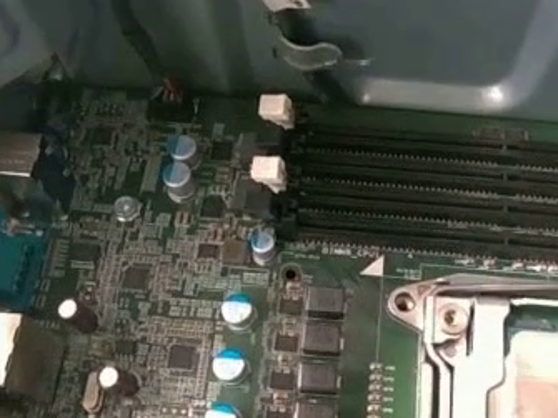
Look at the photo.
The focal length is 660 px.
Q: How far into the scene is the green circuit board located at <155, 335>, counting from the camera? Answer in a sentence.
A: The green circuit board located at <155, 335> is at a depth of 181 mm.
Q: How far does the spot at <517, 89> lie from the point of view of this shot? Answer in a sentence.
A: Measured from the camera, the spot at <517, 89> is 193 mm away.
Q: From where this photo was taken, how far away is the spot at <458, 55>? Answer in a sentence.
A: In this image, the depth of the spot at <458, 55> is roughly 187 mm.
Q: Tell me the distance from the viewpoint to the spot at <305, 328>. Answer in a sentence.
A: The distance from the camera to the spot at <305, 328> is 172 mm.
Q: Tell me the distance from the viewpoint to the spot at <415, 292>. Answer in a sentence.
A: The distance from the camera to the spot at <415, 292> comes out to 179 mm.
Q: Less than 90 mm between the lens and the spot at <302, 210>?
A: no
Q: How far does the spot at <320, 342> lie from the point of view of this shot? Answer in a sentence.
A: The estimated depth of the spot at <320, 342> from the camera is 170 mm.
